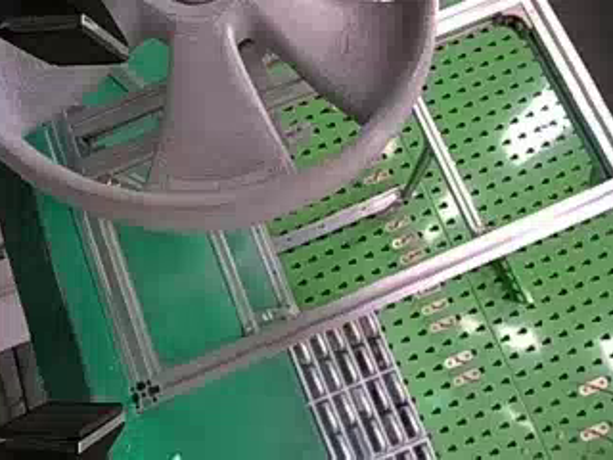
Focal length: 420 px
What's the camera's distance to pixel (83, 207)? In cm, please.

21.8 centimeters

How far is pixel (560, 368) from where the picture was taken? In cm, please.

104.4 centimeters

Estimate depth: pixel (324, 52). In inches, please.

10.6 inches

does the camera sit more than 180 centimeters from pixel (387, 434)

no

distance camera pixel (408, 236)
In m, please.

1.144 meters

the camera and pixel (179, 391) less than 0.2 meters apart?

no

